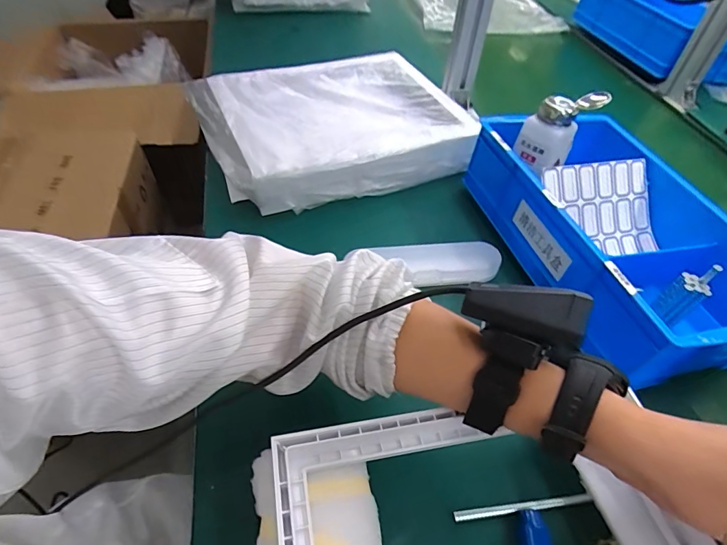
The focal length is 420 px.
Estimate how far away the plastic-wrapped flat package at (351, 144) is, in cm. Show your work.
Edge pixels: (210, 150), (472, 116)
Physical size ≈ 37.8 cm
Size in pixels = √((472 - 210)² + (150 - 116)²) = 264 px
Depth = focal length · physical size / size in pixels = 420 · 37.8 / 264 = 60.1 cm
